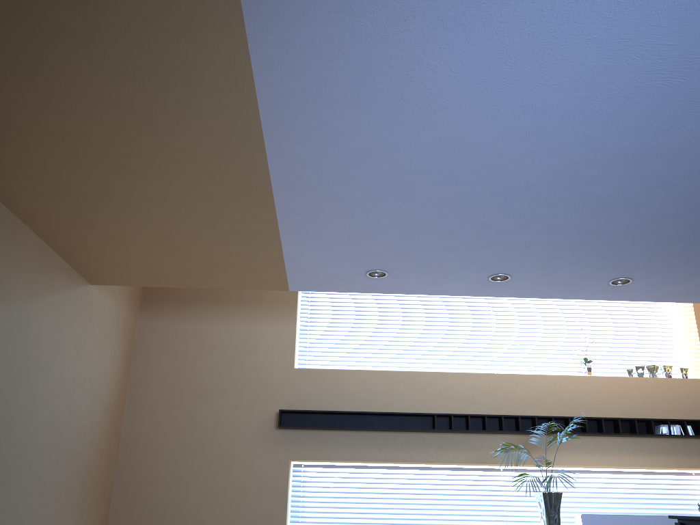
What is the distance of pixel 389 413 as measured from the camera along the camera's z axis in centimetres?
752

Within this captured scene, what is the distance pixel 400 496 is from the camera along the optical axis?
772cm

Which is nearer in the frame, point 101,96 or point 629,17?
point 629,17

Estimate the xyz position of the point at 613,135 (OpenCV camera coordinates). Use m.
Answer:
(1.57, -0.86, 3.62)

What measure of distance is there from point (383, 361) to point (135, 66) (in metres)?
5.84

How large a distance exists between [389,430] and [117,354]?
342cm

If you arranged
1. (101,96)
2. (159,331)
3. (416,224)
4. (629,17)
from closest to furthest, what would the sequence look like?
(629,17), (101,96), (416,224), (159,331)

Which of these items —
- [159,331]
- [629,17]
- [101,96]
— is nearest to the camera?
[629,17]

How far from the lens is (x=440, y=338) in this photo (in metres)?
8.44

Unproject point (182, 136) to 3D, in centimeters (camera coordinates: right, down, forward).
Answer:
(-103, -87, 372)

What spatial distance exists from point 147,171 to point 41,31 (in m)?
1.31

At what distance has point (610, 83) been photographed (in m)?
3.18

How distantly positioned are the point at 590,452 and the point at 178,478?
513cm

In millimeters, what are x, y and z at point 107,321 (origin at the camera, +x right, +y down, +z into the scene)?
(-2766, 492, 6916)

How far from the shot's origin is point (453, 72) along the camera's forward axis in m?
3.12

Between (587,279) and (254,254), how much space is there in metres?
3.24

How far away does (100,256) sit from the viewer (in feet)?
18.5

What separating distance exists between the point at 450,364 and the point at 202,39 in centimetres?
622

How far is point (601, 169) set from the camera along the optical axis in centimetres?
399

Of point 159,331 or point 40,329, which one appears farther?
point 159,331

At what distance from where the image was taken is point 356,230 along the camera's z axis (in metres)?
4.98

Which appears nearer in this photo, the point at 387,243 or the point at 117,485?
the point at 387,243

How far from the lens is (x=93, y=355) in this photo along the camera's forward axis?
6.54 m
